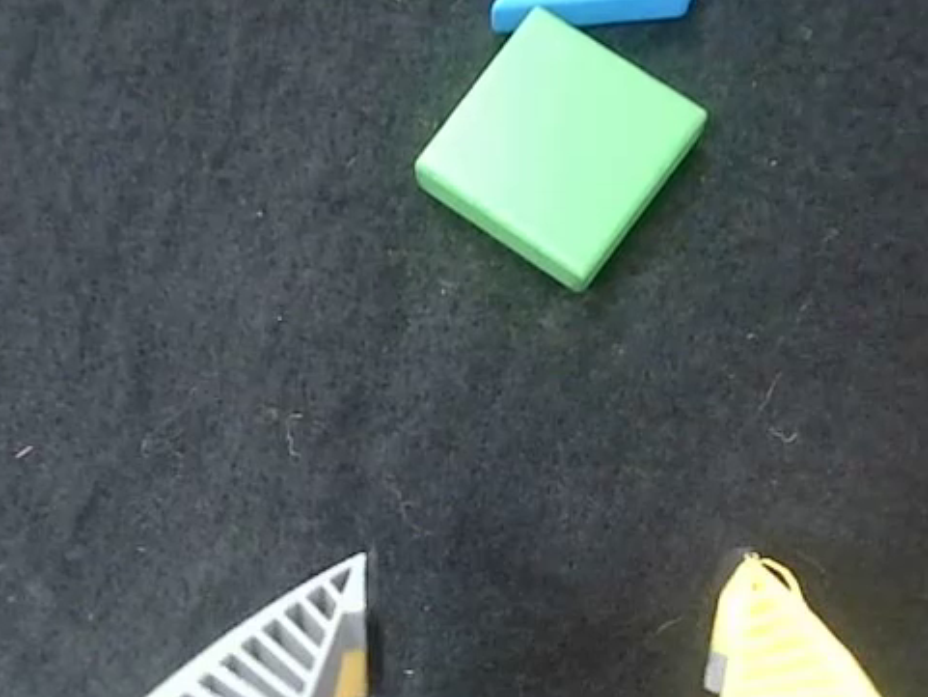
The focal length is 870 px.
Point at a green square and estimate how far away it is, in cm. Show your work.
Location: (562, 143)
Edges: (493, 236), (623, 59)
Size in pixels = √((623 − 493)² + (236 − 59)²) = 220 px
Physical size ≈ 3.6 cm
Distance = focal length × physical size ÷ size in pixels = 870 × 3.6 ÷ 220 = 14.2 cm
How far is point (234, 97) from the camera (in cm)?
16.4
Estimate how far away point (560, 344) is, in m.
0.15
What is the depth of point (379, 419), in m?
0.15
